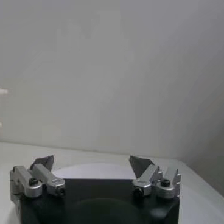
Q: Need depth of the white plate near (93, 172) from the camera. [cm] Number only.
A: 44.9
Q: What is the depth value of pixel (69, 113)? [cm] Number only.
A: 61.6
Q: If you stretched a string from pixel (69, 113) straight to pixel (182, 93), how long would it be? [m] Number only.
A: 0.352
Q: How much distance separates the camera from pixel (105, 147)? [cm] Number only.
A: 64.1
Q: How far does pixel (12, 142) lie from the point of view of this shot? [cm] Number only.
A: 60.6
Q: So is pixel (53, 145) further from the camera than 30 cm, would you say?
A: yes
